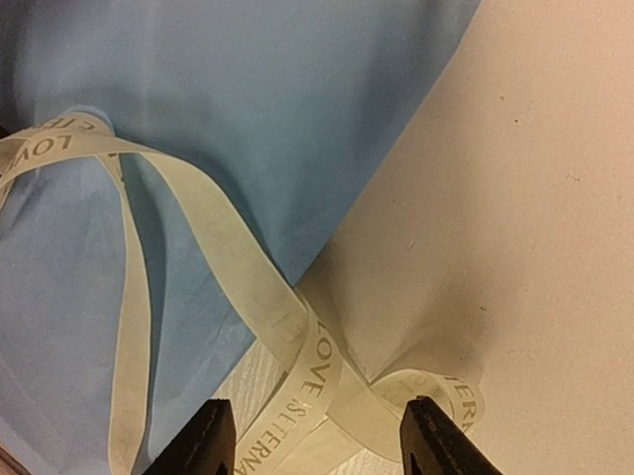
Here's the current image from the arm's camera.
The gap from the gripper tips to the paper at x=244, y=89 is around 12.6 centimeters.
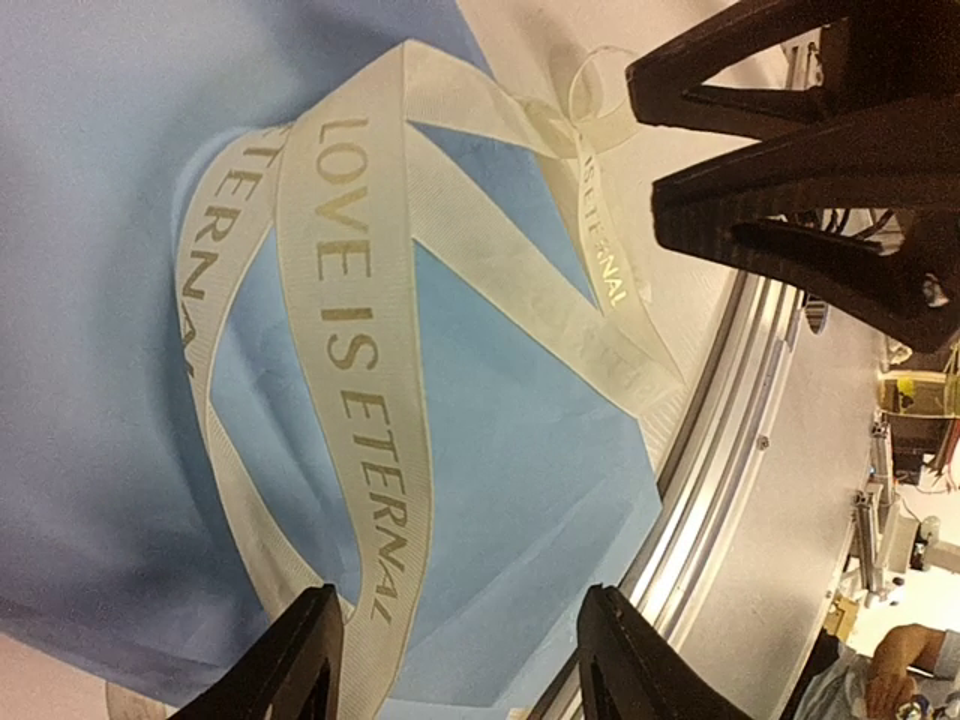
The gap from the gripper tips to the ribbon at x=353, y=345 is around 5.7 centimeters.
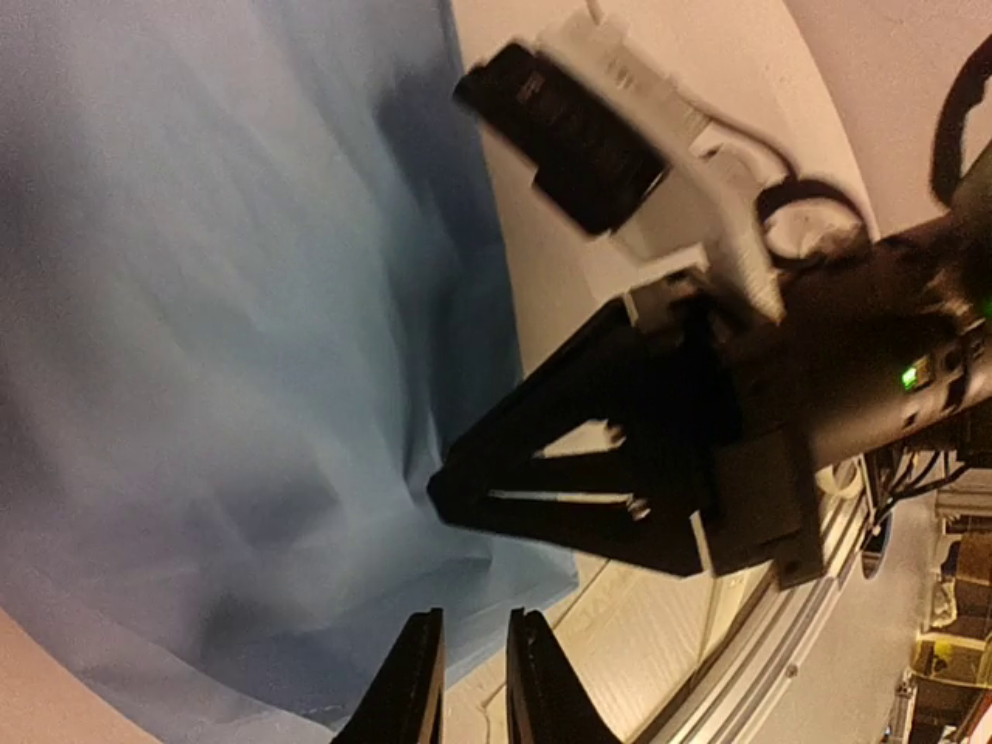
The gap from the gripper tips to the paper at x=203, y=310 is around 11.6 centimeters.
